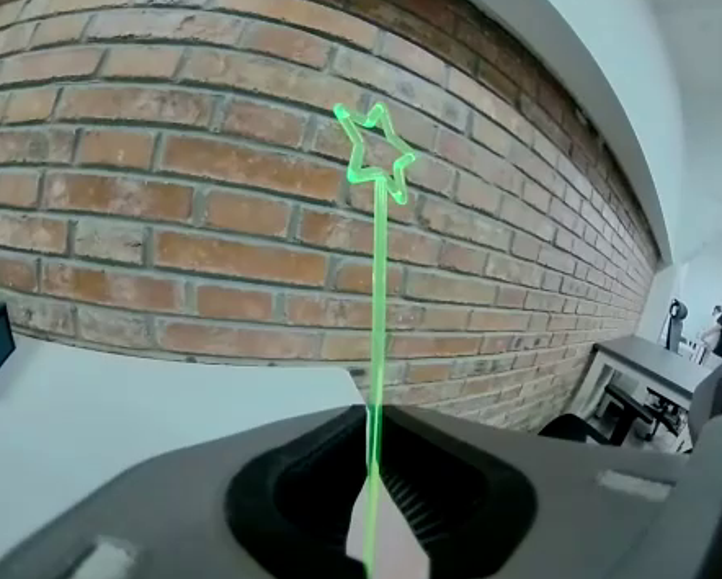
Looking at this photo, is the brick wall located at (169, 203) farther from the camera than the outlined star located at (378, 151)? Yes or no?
no
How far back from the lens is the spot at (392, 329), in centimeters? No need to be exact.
Around 42 cm.
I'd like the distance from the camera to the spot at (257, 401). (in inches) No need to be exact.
Somewhere near 11 in.
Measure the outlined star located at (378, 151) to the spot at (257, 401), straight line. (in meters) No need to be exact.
Roughly 0.37 m.
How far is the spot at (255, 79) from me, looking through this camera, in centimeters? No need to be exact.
Depth: 24 cm.
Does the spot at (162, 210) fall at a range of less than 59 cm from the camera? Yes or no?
yes
